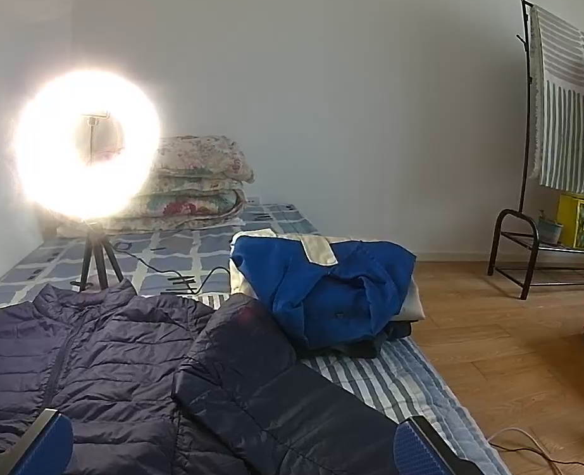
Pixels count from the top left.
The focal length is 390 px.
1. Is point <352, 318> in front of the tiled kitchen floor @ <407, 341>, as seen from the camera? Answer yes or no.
not visible
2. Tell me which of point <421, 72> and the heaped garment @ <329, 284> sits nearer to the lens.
the heaped garment @ <329, 284>
